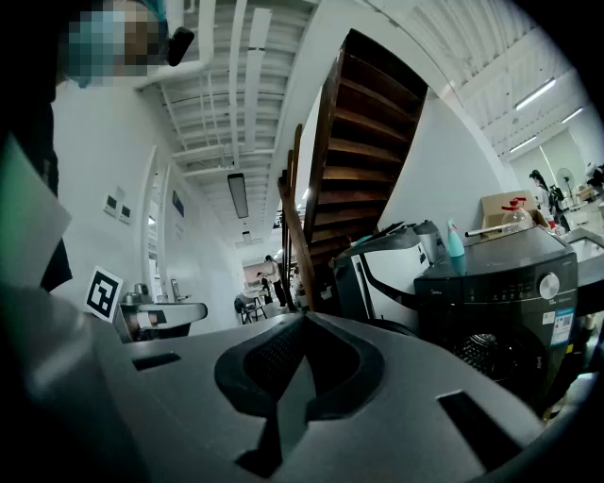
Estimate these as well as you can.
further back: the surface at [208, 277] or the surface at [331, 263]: The surface at [208, 277].
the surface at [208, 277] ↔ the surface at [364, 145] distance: 232 centimetres.
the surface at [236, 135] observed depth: 103 centimetres.
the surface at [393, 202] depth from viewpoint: 179 centimetres.
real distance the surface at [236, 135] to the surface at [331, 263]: 142 centimetres.
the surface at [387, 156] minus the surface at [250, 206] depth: -140 centimetres.
